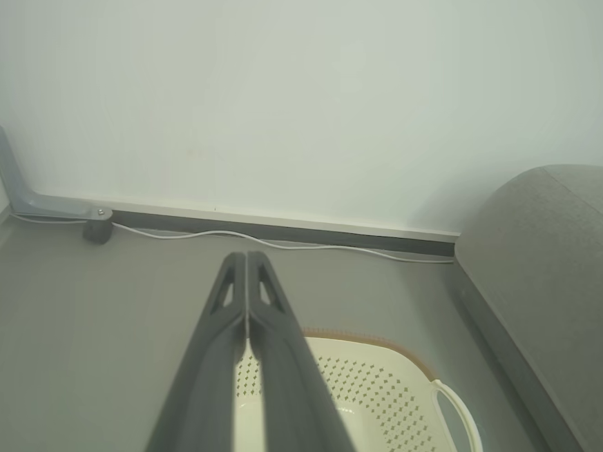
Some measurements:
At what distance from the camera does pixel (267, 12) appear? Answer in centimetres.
55.1
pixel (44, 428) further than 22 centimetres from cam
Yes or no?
Yes.
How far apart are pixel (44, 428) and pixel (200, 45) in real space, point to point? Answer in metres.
0.650
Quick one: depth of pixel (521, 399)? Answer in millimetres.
599
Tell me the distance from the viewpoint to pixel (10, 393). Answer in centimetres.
43.1
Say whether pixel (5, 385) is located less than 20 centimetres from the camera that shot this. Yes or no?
No.
